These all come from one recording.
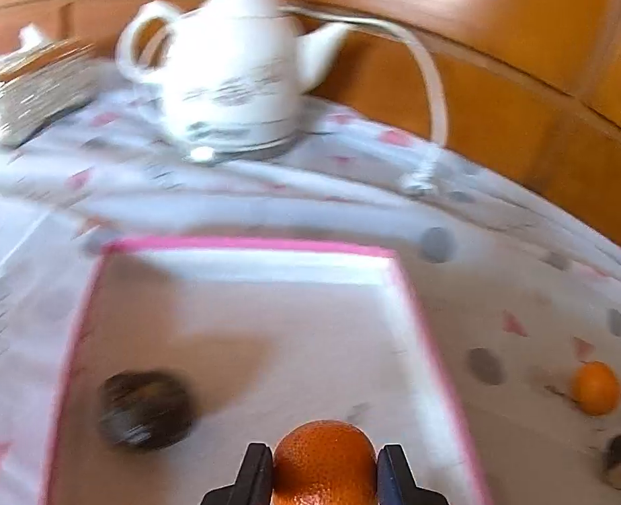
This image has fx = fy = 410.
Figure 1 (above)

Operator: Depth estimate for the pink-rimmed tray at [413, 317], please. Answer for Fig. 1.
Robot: The depth of the pink-rimmed tray at [413, 317] is 233 mm.
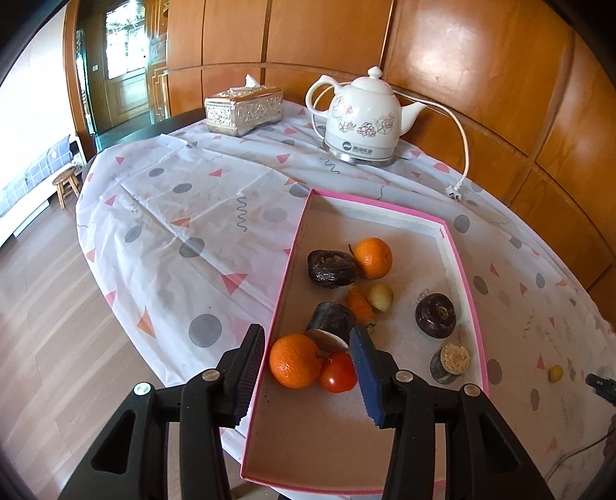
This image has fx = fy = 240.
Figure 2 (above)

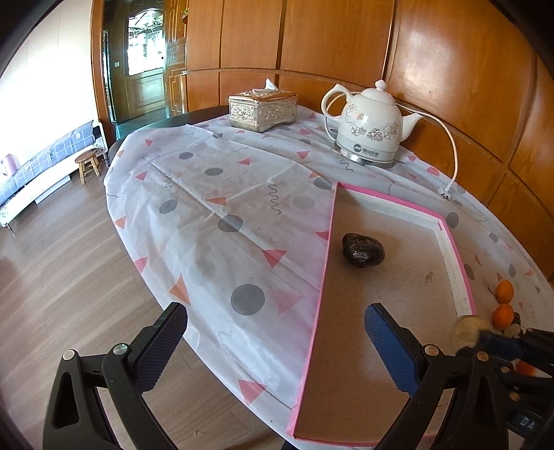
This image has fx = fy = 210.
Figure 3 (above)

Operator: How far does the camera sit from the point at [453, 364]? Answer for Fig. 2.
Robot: Measured from the camera, the point at [453, 364] is 159 mm away.
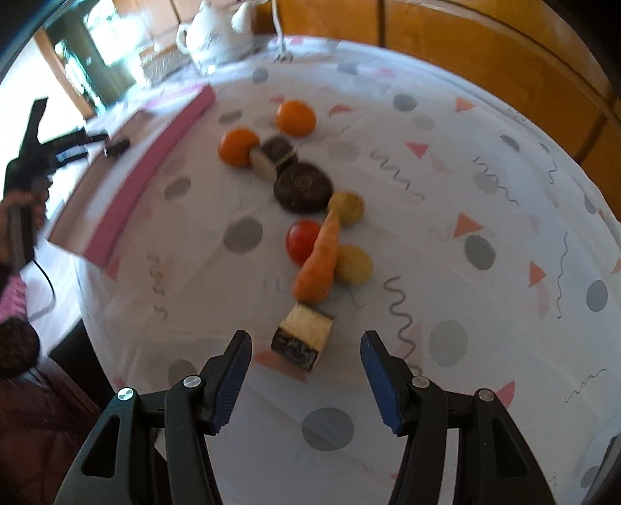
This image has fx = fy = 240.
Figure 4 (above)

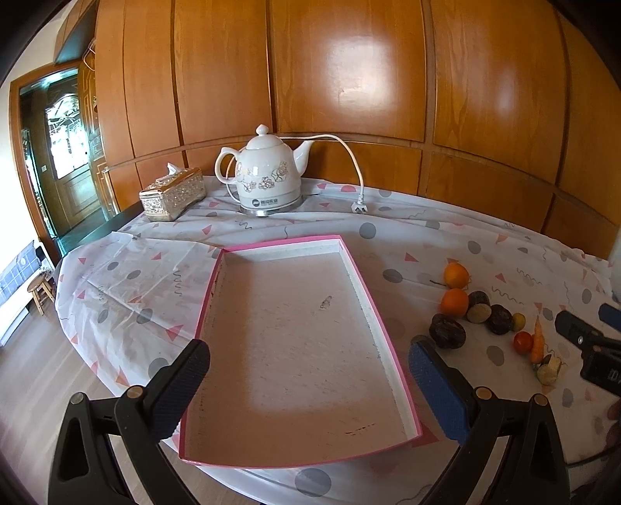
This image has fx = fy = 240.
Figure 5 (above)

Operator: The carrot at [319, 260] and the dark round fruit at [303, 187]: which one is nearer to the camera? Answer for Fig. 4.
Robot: Between the carrot at [319, 260] and the dark round fruit at [303, 187], the one closer to the camera is the carrot.
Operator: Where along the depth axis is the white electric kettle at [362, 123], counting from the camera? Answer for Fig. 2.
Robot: The white electric kettle at [362, 123] appears at a camera distance of 349 mm.
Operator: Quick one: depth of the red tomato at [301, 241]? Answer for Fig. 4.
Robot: The depth of the red tomato at [301, 241] is 148 mm.
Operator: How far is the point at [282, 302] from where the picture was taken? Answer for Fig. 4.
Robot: The point at [282, 302] sits 153 mm from the camera.
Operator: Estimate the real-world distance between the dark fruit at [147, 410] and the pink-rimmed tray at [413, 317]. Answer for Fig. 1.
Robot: Measured in 3D, the distance from the dark fruit at [147, 410] to the pink-rimmed tray at [413, 317] is 154 mm.
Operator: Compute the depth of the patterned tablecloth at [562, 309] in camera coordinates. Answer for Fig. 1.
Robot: The range from the camera to the patterned tablecloth at [562, 309] is 335 mm.
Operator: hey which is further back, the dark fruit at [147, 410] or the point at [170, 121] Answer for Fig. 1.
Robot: Depth comparison of the dark fruit at [147, 410] and the point at [170, 121]: the farther is the point at [170, 121].
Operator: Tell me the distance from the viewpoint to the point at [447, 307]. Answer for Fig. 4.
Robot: The point at [447, 307] has a depth from the camera of 141 mm.
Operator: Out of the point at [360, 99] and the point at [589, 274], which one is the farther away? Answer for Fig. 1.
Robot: Given the point at [360, 99] and the point at [589, 274], the farther one from the lens is the point at [360, 99].
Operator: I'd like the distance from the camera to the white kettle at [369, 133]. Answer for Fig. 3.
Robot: The camera's distance to the white kettle at [369, 133] comes out to 365 mm.
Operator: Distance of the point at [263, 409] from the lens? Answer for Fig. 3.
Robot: The depth of the point at [263, 409] is 140 mm.
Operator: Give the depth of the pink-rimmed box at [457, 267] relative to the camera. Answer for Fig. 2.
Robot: The pink-rimmed box at [457, 267] has a depth from the camera of 233 mm.
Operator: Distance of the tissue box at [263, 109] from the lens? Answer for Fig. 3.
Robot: The range from the camera to the tissue box at [263, 109] is 455 mm.
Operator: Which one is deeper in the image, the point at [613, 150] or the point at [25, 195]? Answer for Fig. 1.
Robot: From the camera's viewpoint, the farther of the point at [25, 195] and the point at [613, 150] is the point at [613, 150].
